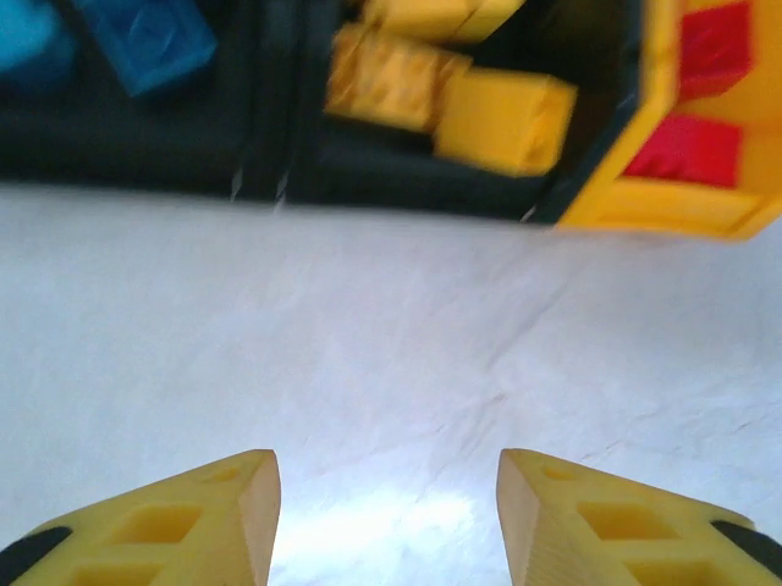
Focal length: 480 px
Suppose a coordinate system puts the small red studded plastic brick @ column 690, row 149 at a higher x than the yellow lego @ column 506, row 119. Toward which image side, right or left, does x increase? Right
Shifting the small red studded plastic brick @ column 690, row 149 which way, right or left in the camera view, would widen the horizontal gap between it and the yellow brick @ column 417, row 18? Right
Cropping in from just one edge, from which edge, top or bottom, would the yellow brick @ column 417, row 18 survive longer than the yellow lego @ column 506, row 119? Bottom
